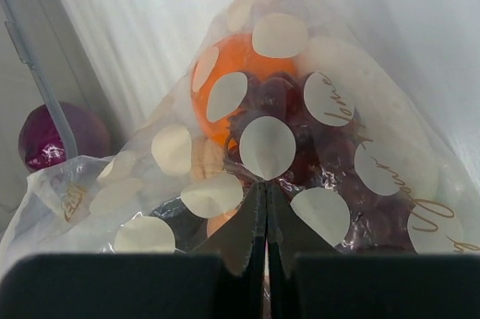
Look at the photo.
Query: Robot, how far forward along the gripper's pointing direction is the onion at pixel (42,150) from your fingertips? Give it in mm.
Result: About 107 mm.
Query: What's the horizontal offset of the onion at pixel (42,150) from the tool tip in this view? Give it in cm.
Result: About 19 cm to the left.
